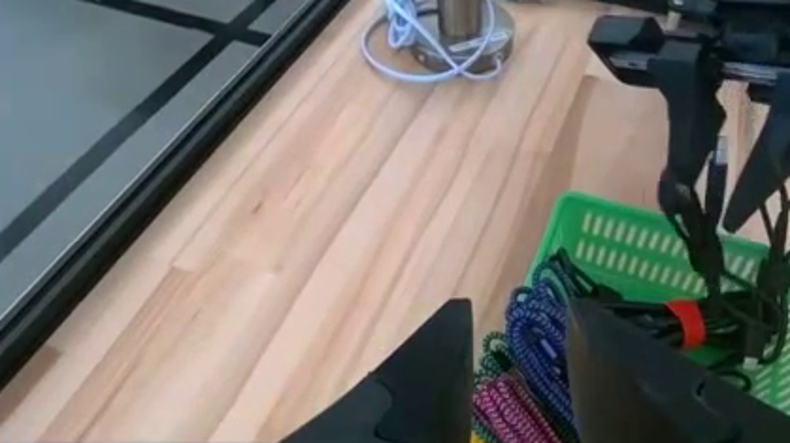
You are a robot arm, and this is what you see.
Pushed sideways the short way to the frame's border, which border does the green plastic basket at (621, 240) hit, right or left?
right

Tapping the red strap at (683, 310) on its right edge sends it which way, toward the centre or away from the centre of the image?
toward the centre

